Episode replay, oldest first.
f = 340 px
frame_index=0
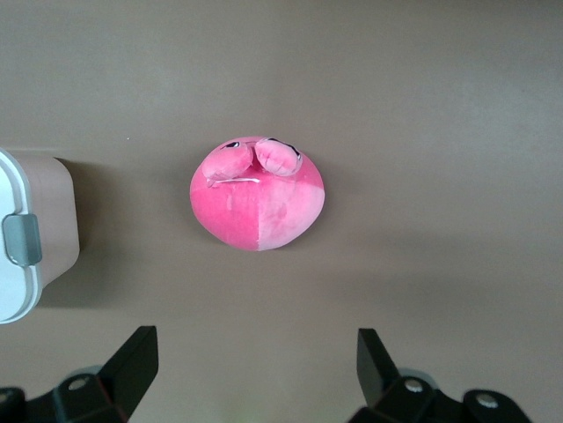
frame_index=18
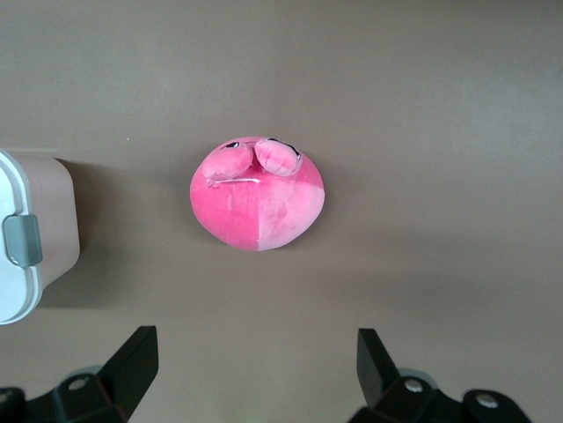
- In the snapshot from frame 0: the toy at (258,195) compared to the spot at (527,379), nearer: The toy at (258,195).
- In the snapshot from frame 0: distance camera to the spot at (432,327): 59.5 centimetres.
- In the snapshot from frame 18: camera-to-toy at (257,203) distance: 40.5 centimetres.
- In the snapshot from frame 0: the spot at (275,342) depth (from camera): 60.8 centimetres.
